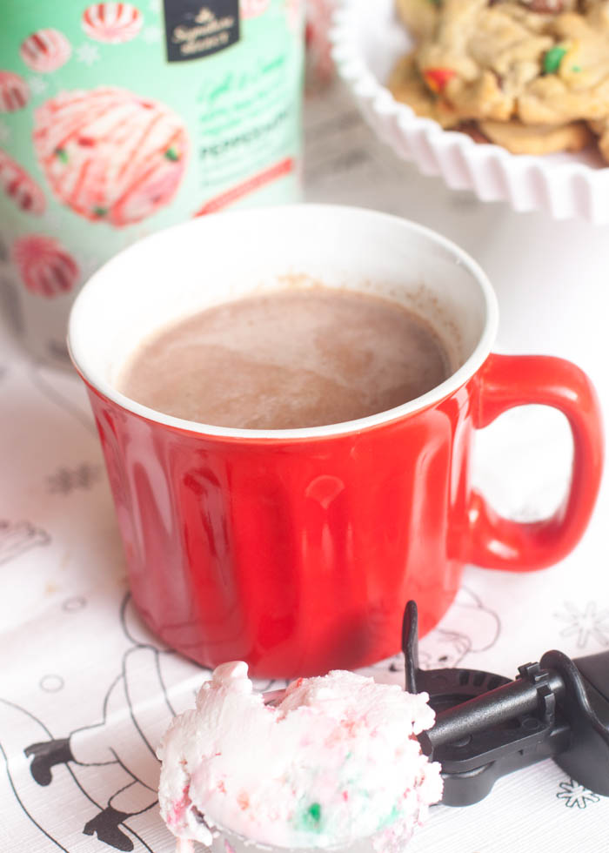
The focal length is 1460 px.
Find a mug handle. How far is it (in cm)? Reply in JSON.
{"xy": [585, 466], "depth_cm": 34.8}
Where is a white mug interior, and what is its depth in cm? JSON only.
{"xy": [280, 264], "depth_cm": 38.7}
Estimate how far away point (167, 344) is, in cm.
37.9
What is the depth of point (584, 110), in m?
0.380
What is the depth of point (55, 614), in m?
0.372
